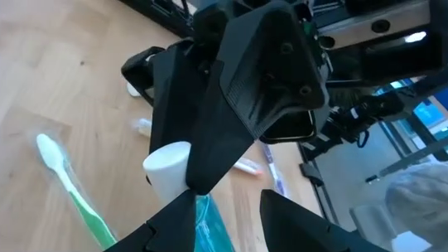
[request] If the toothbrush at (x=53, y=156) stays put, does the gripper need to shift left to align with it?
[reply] Yes.
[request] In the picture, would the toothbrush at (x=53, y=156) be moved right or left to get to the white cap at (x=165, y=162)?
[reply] right
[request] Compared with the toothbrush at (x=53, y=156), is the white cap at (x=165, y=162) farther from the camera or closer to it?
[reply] closer
